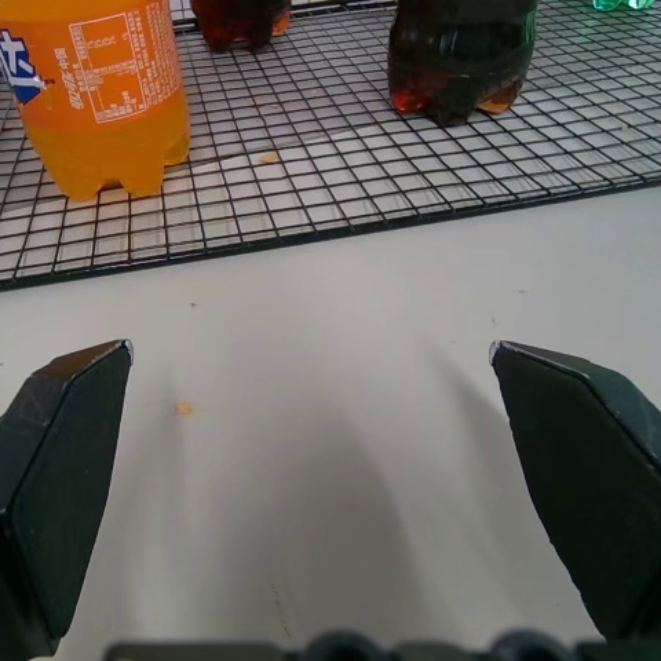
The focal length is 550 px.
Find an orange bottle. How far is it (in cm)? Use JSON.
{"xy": [91, 97], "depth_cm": 19.2}
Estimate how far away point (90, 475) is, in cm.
8.0
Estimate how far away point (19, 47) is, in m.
0.182
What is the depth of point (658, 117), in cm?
24.6
